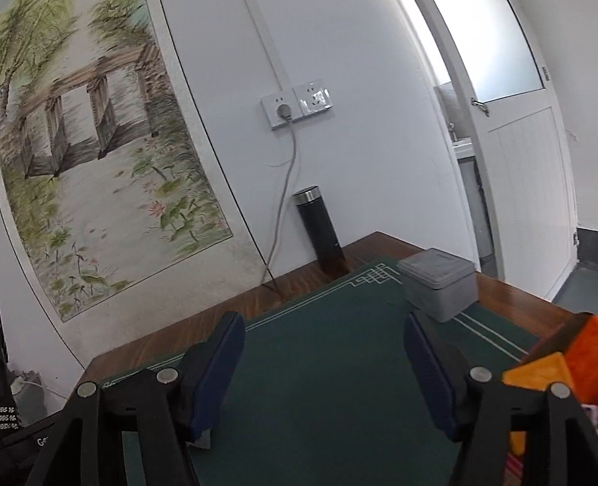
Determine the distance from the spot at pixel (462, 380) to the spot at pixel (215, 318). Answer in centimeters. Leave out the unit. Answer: 70.5
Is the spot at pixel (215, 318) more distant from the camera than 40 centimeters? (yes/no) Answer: yes
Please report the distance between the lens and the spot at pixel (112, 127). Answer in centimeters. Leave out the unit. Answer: 64.5
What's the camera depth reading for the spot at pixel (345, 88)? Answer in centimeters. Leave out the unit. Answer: 74.1
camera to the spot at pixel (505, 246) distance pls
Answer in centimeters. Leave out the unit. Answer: 84.6
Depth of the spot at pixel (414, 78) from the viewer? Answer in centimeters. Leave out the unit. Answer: 76.8
